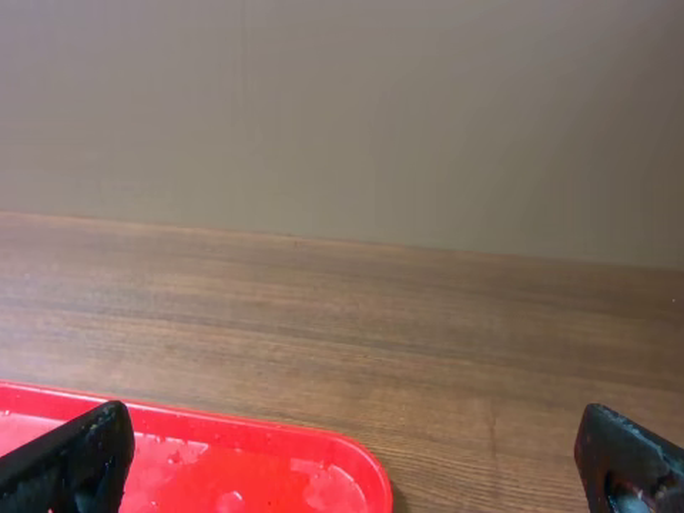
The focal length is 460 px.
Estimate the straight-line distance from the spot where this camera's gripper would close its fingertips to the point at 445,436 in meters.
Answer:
0.262

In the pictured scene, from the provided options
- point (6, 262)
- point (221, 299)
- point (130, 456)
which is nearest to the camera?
point (130, 456)

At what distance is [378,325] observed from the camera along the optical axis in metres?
0.453

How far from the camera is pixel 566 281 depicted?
1.782ft

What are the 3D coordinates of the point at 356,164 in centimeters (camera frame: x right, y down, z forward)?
(1.9, -11.7, 59.0)

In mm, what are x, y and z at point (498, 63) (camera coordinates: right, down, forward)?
(177, -219, 515)

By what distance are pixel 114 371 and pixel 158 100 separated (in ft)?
1.195

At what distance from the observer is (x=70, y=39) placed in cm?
57.7

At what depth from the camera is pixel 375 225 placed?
62.1cm

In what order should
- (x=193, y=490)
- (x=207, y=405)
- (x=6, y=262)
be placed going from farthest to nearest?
(x=6, y=262) → (x=207, y=405) → (x=193, y=490)

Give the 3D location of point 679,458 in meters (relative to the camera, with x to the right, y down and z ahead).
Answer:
(0.051, 0.030, 0.068)

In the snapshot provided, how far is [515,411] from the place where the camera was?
0.353 m

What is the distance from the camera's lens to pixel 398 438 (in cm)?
32.6

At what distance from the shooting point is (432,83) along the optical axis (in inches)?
21.08

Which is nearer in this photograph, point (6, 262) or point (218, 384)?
point (218, 384)

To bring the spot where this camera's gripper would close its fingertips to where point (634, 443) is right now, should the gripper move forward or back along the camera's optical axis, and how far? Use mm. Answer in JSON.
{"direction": "back", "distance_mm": 20}

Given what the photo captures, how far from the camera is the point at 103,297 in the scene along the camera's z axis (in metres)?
0.487

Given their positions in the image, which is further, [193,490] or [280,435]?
[280,435]

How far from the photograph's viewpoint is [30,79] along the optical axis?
0.607 metres

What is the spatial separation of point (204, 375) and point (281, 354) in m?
0.067

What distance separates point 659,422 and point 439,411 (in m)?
0.168

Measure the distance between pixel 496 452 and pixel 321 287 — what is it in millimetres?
260

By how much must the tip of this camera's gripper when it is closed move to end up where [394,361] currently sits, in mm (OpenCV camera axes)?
(43, 57, 309)

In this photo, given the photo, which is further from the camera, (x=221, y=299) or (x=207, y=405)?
(x=221, y=299)

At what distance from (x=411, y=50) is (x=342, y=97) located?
0.095 metres

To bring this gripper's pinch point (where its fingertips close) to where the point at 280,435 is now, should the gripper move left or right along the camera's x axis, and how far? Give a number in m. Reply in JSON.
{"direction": "left", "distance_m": 0.043}
